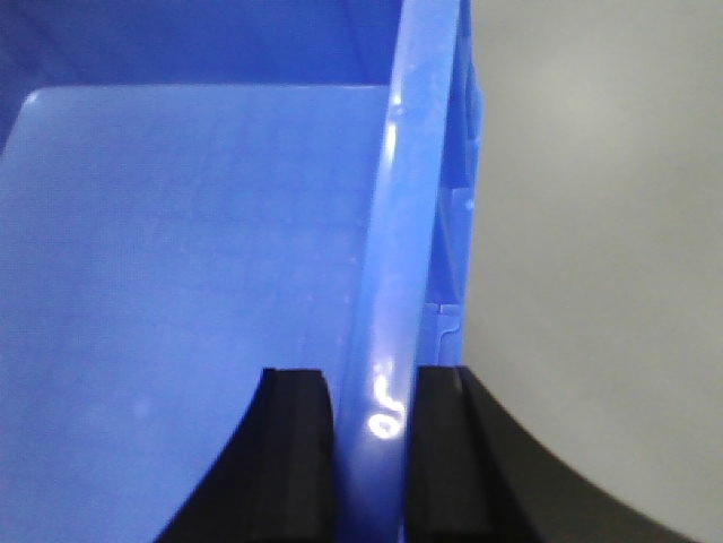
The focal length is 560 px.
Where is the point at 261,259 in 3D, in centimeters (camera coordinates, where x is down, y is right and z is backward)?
(0.5, -5.5, -31.1)

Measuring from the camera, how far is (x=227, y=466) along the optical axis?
8.6 cm

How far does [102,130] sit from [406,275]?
0.309m

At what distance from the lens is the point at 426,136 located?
0.410ft

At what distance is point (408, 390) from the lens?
0.111m

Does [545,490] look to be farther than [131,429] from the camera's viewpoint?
No

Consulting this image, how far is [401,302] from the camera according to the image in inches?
4.40

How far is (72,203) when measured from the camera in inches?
14.08

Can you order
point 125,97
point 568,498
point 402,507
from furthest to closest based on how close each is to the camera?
1. point 125,97
2. point 402,507
3. point 568,498

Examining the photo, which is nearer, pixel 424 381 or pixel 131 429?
pixel 424 381

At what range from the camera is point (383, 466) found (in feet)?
0.337

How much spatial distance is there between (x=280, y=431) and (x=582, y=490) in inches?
1.89

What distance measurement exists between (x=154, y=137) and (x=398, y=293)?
27.9 centimetres

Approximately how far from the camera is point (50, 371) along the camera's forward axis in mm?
308

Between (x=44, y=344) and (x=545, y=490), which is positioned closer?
(x=545, y=490)

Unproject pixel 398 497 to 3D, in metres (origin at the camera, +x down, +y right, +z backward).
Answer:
(0.044, 0.007, -0.100)

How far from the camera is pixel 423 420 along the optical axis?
0.101 meters

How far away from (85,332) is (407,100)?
0.848ft

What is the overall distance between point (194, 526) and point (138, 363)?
0.831 ft

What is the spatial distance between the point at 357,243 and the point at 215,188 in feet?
0.299

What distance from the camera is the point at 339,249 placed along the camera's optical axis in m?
0.311

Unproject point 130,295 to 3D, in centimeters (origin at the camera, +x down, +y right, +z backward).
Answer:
(2.6, -13.2, -32.1)

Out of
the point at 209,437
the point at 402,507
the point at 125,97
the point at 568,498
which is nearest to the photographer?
the point at 568,498
